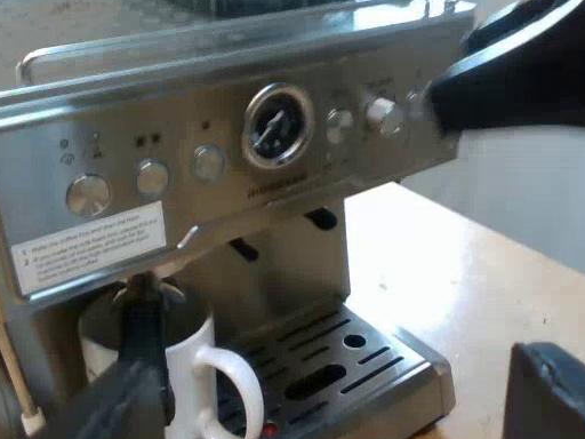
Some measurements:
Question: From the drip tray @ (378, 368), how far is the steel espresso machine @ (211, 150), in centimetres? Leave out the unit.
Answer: 26.4

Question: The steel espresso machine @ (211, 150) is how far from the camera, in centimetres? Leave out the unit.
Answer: 33.5

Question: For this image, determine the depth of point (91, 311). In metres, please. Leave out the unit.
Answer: 0.433

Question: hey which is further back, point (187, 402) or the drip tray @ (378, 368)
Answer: drip tray @ (378, 368)

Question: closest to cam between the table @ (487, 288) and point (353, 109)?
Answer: point (353, 109)

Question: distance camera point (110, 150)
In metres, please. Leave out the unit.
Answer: 0.302

